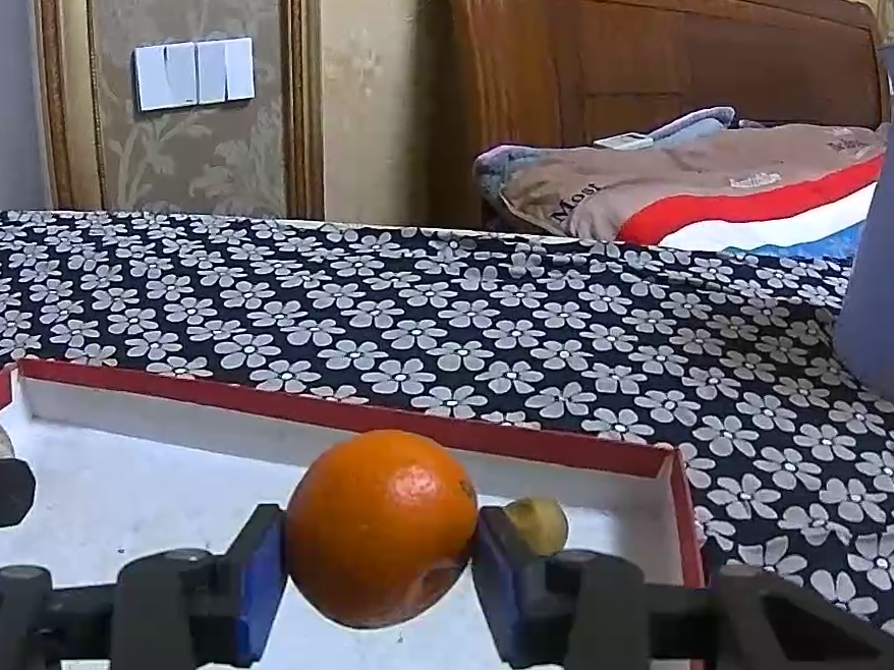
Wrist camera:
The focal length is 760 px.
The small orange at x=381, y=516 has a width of 3.8cm.
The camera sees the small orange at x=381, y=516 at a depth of 12.9cm.
